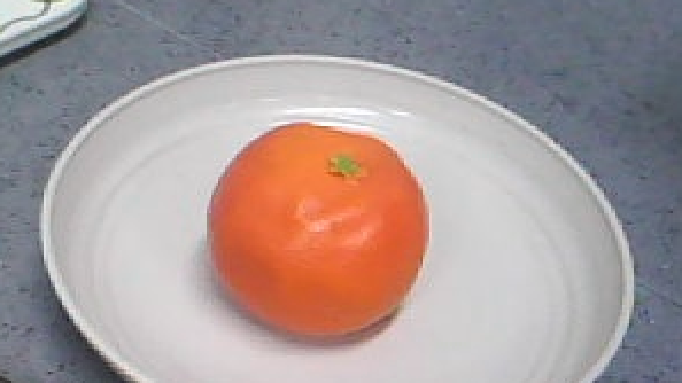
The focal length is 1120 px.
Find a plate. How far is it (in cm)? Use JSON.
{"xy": [513, 315], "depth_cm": 39.5}
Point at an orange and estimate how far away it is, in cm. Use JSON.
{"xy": [320, 216], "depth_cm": 34.5}
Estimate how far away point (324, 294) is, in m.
0.349
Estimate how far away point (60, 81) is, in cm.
46.9
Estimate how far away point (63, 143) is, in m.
0.442
